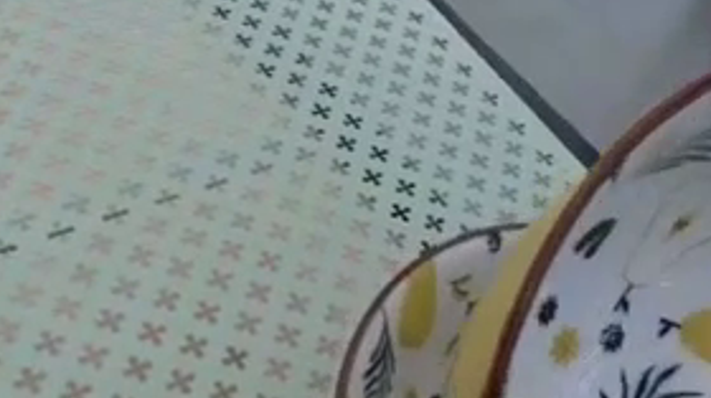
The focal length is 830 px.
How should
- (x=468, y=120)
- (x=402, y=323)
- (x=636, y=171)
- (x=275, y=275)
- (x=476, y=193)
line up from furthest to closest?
(x=468, y=120)
(x=476, y=193)
(x=275, y=275)
(x=402, y=323)
(x=636, y=171)

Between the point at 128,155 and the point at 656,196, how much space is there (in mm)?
165

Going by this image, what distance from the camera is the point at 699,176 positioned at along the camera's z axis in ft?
0.462

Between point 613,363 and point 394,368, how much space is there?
41mm

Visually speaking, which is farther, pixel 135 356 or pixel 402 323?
pixel 135 356

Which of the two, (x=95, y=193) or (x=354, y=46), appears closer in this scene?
(x=95, y=193)

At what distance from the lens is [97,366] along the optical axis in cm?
20.6

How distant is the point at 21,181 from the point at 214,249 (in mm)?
58

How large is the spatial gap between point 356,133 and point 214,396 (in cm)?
10.9

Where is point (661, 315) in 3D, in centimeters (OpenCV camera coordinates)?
(5.8, 2.2, 15.2)

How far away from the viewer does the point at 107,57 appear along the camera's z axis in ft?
0.915

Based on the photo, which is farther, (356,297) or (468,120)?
(468,120)

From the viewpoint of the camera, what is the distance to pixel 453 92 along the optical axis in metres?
0.304

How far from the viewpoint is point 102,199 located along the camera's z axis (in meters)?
0.241

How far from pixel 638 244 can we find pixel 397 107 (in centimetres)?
15.7

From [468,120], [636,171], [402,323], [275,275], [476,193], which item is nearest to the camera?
[636,171]

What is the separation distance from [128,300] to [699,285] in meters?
0.143

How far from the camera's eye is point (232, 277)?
232 millimetres

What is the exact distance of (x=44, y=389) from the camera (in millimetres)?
199

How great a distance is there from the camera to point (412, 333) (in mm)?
159

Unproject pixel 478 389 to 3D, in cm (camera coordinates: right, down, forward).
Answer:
(1.5, 2.2, 9.5)

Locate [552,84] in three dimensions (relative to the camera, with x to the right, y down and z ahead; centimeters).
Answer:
(49.2, -28.0, 208.3)

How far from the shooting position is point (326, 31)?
0.311m
